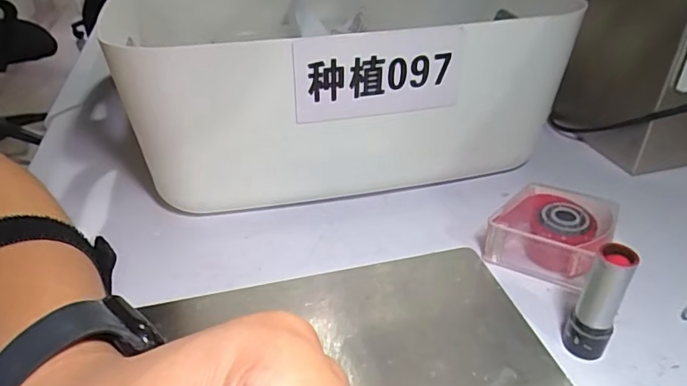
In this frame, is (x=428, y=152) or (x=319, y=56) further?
(x=428, y=152)

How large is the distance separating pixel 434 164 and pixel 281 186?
0.104m

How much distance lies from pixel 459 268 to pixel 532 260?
1.77 inches

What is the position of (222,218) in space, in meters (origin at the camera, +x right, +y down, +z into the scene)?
(-0.082, 0.018, 0.342)

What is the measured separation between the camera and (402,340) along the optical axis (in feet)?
0.817

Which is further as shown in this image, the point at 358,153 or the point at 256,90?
the point at 358,153

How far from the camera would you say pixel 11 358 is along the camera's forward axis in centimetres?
15.3

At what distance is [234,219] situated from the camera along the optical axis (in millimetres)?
343

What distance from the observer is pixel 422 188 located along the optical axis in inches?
14.13

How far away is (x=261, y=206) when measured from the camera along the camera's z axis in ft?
1.111

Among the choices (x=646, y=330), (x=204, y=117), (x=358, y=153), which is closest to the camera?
(x=646, y=330)

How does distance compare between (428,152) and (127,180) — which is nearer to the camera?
(428,152)

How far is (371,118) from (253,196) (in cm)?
9.5

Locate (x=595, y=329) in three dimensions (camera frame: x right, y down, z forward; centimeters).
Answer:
(11.7, 6.3, 23.2)

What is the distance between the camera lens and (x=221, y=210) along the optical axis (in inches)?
13.23

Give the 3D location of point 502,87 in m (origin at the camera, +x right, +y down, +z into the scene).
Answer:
(0.099, -0.065, 0.311)

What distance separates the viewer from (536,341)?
0.813 ft

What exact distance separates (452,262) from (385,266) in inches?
1.56

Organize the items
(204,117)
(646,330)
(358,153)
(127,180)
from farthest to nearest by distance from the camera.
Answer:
(127,180) → (358,153) → (204,117) → (646,330)

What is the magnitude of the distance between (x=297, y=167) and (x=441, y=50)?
114 mm

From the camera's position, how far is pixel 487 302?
26.8cm

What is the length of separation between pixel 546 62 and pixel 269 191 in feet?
0.635

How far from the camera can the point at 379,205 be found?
13.75 inches
